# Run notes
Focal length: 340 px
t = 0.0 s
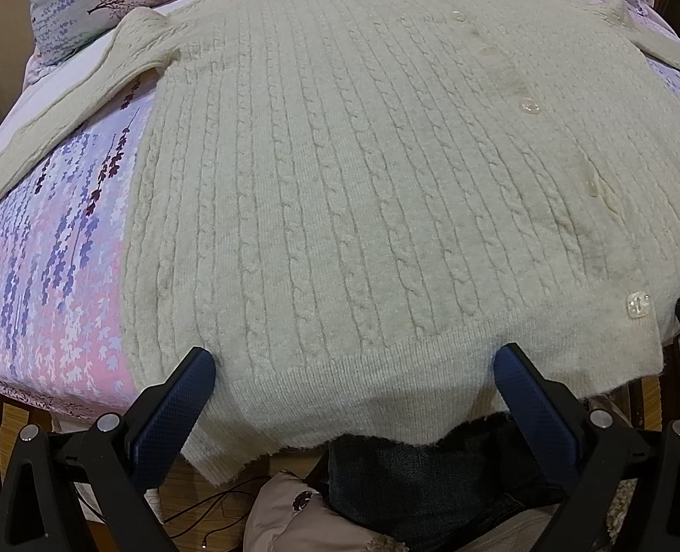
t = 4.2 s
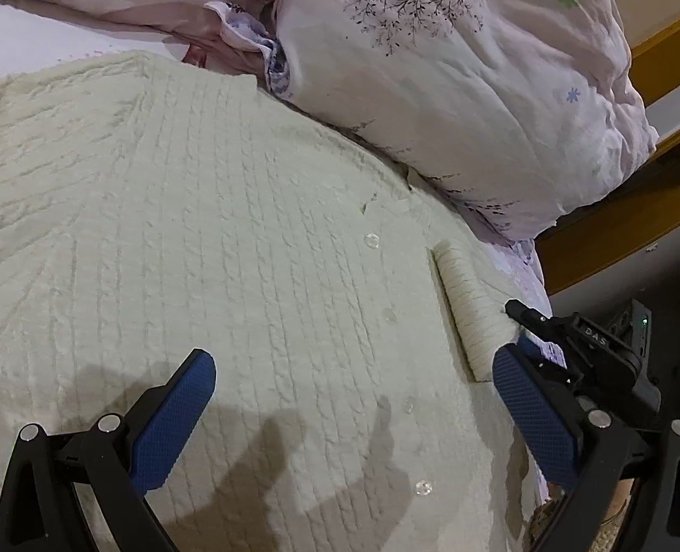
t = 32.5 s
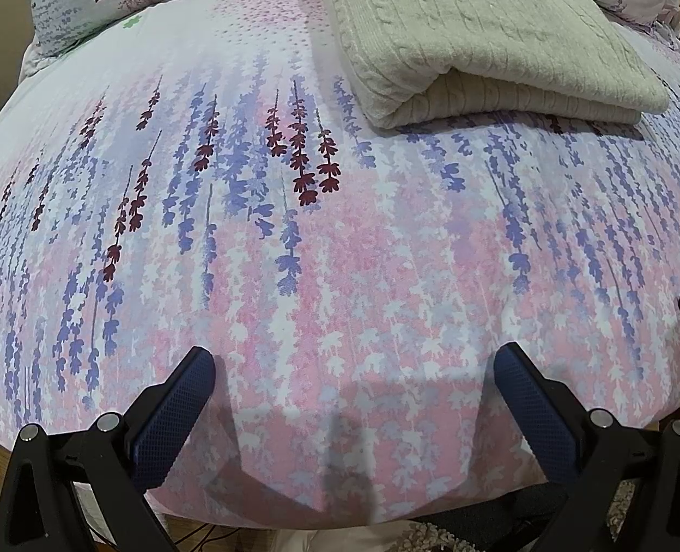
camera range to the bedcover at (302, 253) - 129 millimeters
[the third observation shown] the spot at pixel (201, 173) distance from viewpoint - 147 millimeters
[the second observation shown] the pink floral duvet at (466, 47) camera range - 201 millimeters
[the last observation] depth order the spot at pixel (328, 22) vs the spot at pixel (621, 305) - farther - the spot at pixel (328, 22)
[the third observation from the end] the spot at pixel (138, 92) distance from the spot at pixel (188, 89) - 61 millimeters
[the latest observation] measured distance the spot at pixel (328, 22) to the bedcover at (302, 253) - 194 millimeters
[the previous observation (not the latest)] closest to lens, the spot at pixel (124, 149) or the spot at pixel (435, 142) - the spot at pixel (124, 149)
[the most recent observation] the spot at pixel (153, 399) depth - 77 millimeters
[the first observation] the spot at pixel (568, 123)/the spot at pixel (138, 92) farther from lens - the spot at pixel (138, 92)
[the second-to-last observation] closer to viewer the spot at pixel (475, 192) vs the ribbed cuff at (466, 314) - the ribbed cuff at (466, 314)
